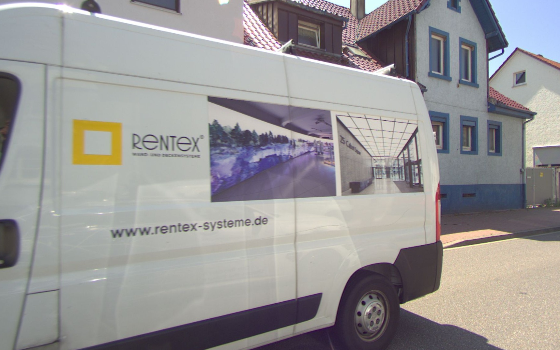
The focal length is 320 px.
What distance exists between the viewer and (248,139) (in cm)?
221

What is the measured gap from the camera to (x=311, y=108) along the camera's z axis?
2496 mm

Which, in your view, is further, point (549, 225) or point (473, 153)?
point (473, 153)

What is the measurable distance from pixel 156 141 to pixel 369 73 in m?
1.99

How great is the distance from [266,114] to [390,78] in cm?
144

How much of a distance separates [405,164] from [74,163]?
257 centimetres

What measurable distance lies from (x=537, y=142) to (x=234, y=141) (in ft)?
83.7

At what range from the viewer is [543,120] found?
67.3ft

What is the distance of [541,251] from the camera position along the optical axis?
6.57 metres

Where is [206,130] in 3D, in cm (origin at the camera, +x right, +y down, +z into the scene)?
(-47, -27, 208)

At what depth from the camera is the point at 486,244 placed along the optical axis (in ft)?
24.2

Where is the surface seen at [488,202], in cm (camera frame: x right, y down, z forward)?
(905, 114, 1381)

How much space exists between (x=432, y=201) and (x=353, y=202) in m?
1.01

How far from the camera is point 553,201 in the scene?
16.7m

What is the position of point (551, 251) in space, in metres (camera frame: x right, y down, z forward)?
(5.57, 1.51, 6.50)

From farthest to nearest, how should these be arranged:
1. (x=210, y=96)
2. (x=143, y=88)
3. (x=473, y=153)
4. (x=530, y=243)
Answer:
(x=473, y=153) > (x=530, y=243) > (x=210, y=96) > (x=143, y=88)

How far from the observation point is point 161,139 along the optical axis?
195 cm

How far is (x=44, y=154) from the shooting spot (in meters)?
1.68

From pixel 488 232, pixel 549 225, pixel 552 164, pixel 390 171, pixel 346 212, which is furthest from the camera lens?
pixel 552 164

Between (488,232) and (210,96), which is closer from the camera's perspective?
(210,96)

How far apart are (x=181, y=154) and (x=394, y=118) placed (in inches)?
76.8

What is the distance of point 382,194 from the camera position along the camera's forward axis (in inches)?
109

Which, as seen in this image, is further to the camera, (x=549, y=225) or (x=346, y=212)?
(x=549, y=225)
